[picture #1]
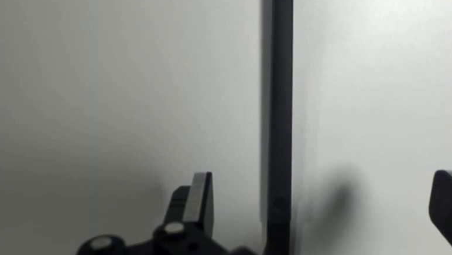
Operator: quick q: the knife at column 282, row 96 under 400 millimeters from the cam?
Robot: yes
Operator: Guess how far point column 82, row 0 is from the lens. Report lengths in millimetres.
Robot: 202 millimeters
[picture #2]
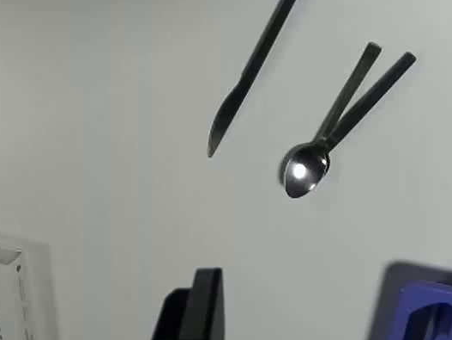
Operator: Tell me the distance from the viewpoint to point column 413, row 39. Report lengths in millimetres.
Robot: 570 millimeters
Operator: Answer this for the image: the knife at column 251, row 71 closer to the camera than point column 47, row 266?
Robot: yes
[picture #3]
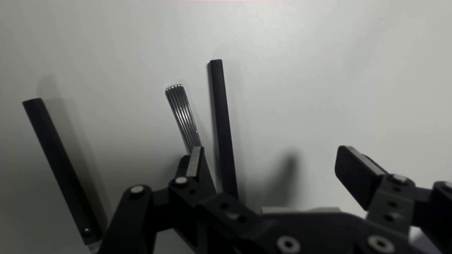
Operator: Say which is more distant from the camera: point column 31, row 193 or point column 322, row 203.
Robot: point column 322, row 203
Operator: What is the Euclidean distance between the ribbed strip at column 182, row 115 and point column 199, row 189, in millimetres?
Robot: 95 millimeters
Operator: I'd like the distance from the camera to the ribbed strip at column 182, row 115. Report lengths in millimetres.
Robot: 194 millimeters
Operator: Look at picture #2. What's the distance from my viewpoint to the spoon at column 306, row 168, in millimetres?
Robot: 658 millimeters
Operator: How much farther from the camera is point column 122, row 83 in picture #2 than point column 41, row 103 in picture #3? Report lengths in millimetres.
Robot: 509 millimeters
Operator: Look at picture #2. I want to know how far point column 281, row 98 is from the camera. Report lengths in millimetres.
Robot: 638 millimeters
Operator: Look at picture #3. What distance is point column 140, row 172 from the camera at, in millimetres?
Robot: 199 millimeters
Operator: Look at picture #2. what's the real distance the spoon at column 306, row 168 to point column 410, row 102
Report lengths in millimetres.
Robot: 127 millimeters
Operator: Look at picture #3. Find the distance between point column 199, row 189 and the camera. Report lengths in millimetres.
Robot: 109 millimeters
